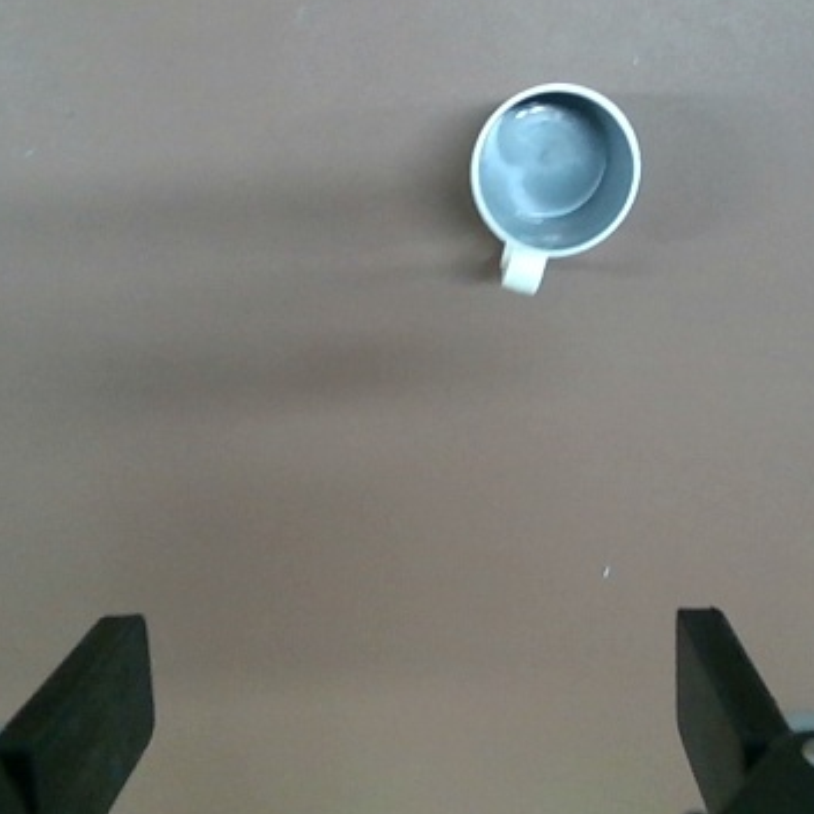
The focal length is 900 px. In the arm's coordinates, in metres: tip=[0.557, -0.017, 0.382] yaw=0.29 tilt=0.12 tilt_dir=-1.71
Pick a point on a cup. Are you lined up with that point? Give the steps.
Cup: at (553, 167)
Spot straight below the gripper: (481, 256)
Gap right in the picture ≈ 0.043 m
Gap up in the picture ≈ 0.053 m
Picture right, in the arm's axes = (cos(yaw), sin(yaw)) = (cos(0.29), sin(0.29)) = (0.958, 0.286)
Picture up, in the arm's axes = (-sin(yaw), cos(yaw)) = (-0.286, 0.958)
Move = gap right × picture right + gap up × picture up = 0.043 × (0.958, 0.286) + 0.053 × (-0.286, 0.958) = (0.026, 0.063) m
Target = tip + move = (0.557, -0.017) + (0.026, 0.063) = (0.583, 0.046) m
Distance to move = √(0.026² + 0.063²) = 0.068 m
Lined up (within 0.02 m)? 0.068 ≥ 0.02, so no
